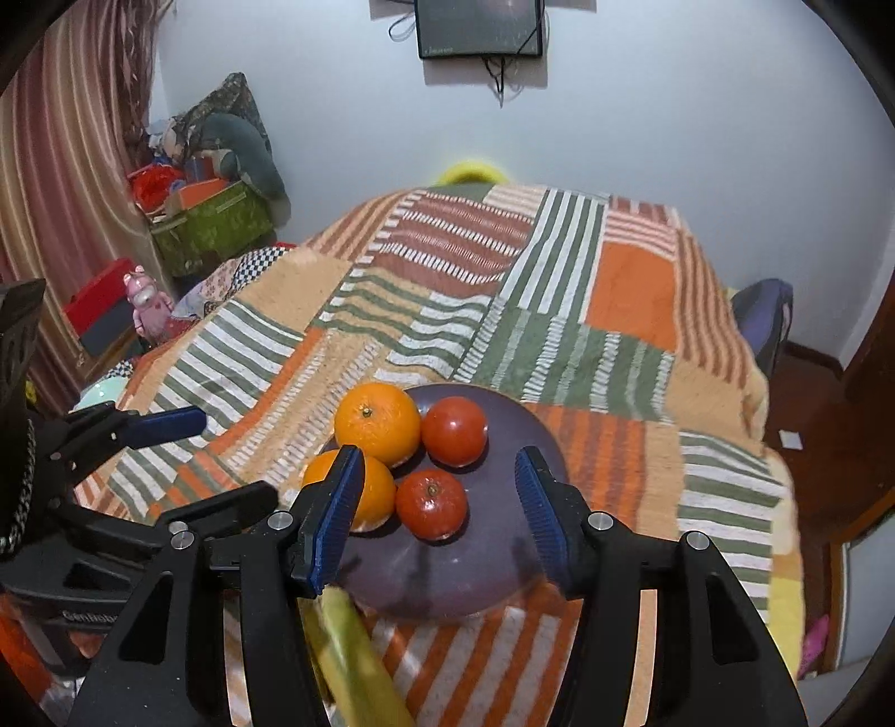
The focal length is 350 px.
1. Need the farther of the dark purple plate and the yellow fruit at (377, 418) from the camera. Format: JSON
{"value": "yellow fruit"}
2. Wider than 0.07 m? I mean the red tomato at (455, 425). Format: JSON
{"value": false}
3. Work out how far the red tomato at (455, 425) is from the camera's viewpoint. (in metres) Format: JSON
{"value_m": 0.235}
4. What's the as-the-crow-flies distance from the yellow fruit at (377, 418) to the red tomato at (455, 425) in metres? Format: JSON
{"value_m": 0.053}
